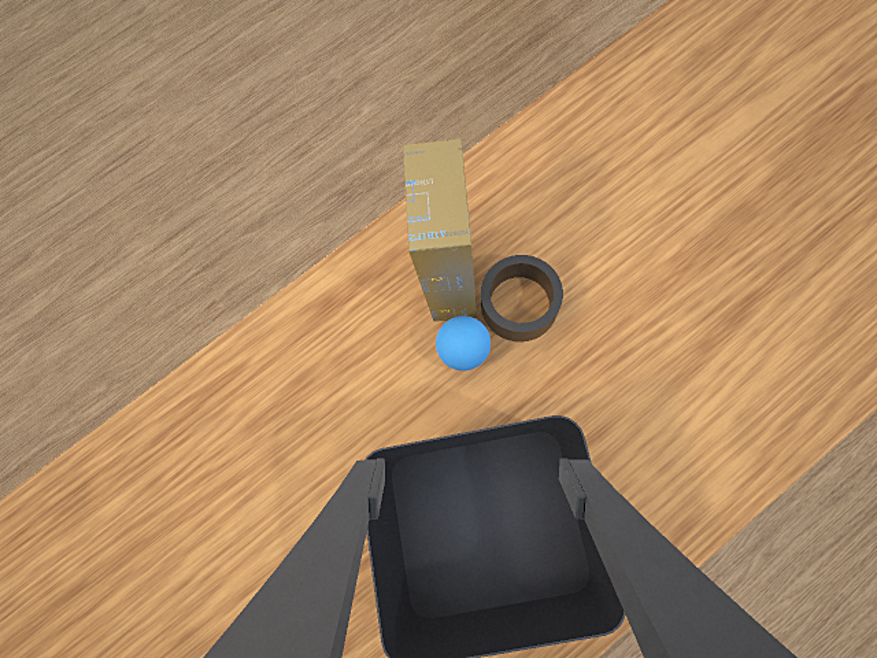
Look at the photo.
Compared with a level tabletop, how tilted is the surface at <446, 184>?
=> about 0°
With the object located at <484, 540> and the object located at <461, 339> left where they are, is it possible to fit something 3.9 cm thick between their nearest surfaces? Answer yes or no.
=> yes
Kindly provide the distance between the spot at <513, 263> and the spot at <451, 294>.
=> about 10.6 cm
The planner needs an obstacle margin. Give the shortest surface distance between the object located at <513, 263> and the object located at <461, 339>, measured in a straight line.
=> about 1.0 cm
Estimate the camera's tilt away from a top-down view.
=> about 16°
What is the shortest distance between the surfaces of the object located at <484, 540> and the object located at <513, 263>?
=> about 11.2 cm
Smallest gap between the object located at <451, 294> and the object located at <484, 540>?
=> about 15.4 cm
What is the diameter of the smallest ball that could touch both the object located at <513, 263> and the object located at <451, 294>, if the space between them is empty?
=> about 0.7 cm
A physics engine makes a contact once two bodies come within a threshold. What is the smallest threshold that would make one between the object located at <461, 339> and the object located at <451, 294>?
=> about 0.7 cm
